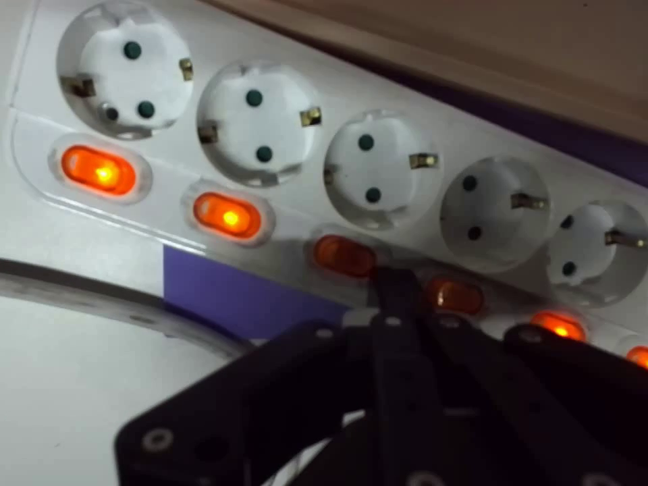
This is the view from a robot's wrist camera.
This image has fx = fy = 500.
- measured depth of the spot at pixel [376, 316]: 13.1 cm
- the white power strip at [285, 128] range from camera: 16.0 cm
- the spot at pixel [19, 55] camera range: 13.8 cm
